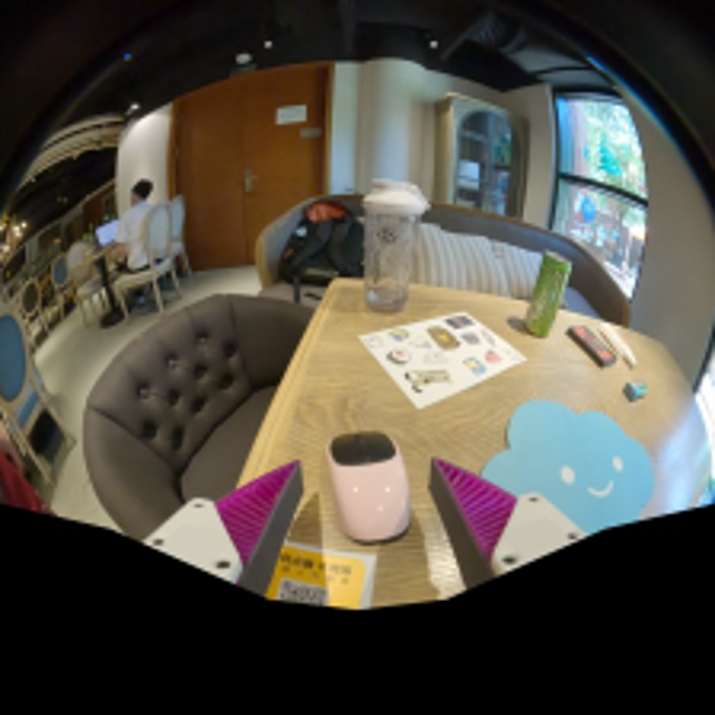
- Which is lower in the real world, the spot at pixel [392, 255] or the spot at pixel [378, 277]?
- The spot at pixel [378, 277].
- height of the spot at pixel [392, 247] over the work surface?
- 11.9 cm.
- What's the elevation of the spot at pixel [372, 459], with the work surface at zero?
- 3.1 cm.
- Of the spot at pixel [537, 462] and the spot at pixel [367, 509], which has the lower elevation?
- The spot at pixel [537, 462].
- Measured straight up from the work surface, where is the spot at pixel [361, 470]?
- 3.2 cm.
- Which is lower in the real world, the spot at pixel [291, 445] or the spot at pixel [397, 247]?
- The spot at pixel [291, 445].
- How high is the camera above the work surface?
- 22.5 cm.
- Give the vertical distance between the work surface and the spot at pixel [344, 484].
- 3.0 cm.
